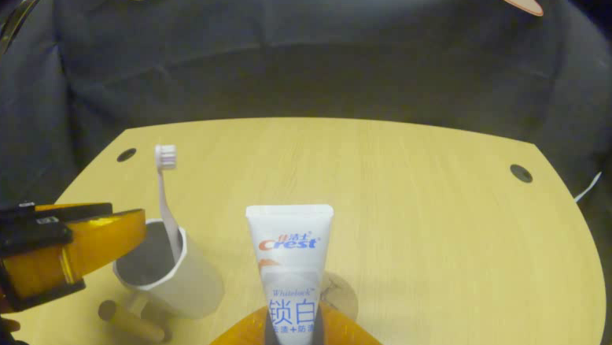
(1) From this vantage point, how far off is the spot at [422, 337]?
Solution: Around 162 millimeters.
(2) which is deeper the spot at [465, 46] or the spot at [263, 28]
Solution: The spot at [263, 28] sits farther back.
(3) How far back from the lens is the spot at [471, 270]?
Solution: 214 millimeters from the camera.
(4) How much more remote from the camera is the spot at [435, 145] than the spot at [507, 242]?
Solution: The spot at [435, 145] is farther by 199 millimeters.
